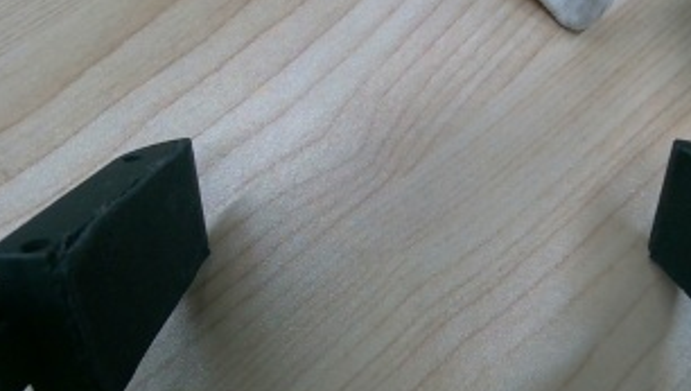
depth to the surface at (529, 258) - 9.3 cm
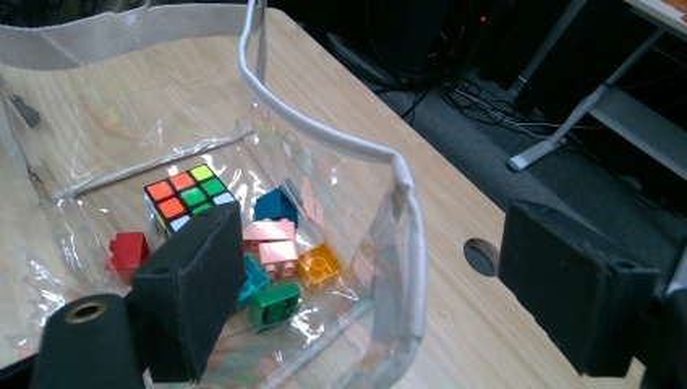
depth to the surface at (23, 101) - 35.7 cm
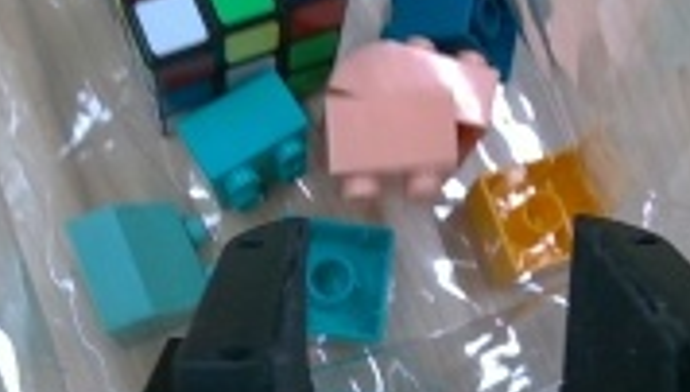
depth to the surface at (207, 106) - 23.0 cm
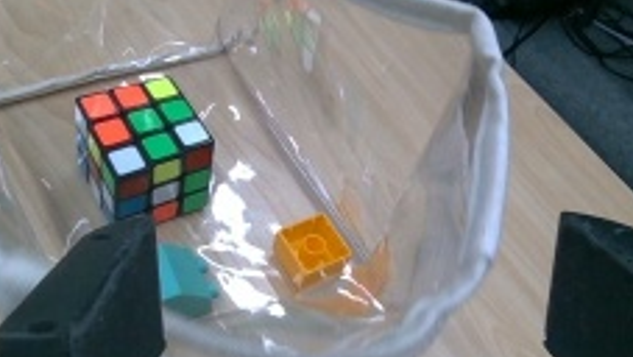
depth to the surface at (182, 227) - 34.7 cm
